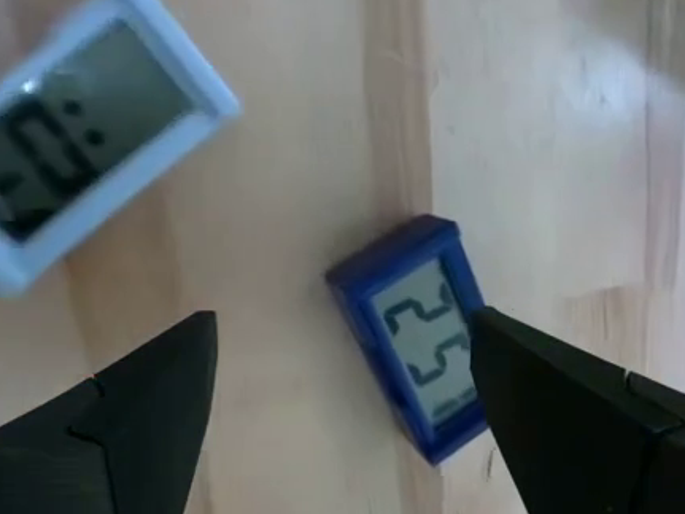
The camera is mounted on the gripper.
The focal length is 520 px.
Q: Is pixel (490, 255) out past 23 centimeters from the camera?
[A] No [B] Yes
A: A
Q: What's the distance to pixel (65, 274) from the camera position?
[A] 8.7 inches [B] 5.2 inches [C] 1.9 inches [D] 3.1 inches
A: B
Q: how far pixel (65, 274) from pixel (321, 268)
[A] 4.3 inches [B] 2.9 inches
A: B
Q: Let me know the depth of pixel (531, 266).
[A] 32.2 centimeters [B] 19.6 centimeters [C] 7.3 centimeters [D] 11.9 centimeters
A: B
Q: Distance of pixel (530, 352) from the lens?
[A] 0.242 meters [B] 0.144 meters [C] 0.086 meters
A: C
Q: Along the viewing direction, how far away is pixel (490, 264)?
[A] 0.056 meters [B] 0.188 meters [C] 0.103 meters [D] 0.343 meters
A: B
